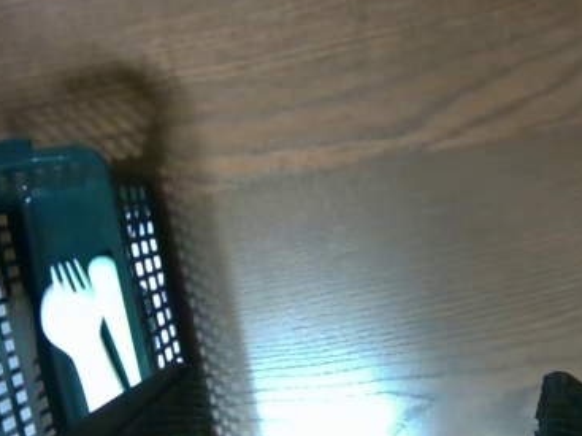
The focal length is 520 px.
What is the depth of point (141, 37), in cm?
36.9
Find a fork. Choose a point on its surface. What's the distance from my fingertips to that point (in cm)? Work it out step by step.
Where the fingertips would meet: at (365, 408), depth: about 9.5 cm
Fork: at (70, 309), depth: about 37.3 cm
Ahead = object depth - fingertip depth = 37.3 - 9.5 = 27.8 cm
Right of the fingertips: about -21.6 cm
Down from the fingertips: about 3.1 cm
Distance = sqrt(ahead^2 + right^2 + down^2) = sqrt(27.8^2 + (-21.6)^2 + 3.1^2) = 35.3 cm
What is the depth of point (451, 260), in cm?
36.8
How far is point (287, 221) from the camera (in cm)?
37.2
